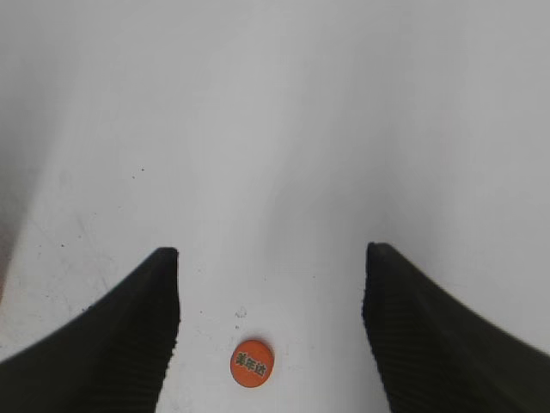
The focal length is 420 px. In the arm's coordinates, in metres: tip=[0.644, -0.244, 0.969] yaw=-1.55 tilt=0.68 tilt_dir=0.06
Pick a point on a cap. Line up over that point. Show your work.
Cap: pixel (251, 364)
Spot straight below the gripper: (275, 291)
Error right in the picture ≈ -0.016 m
Error up in the picture ≈ -0.047 m
Picture right, in the arm's axes = (cos(yaw), sin(yaw)) = (cos(-1.55), sin(-1.55)) = (0.021, -1.000)
Picture up, in the arm's axes = (-sin(yaw), cos(yaw)) = (1.000, 0.021)
Move = error right × picture right + error up × picture up = -0.016 × (0.021, -1.000) + (-0.047) × (1.000, 0.021) = (-0.047, 0.015) m
Goal = tip + move = (0.644, -0.244) + (-0.047, 0.015) = (0.597, -0.229) m
Length of the move = √((-0.047)² + 0.015²) = 0.049 m
Lined up already (within 0.02 m)? 0.049 ≥ 0.02, so no
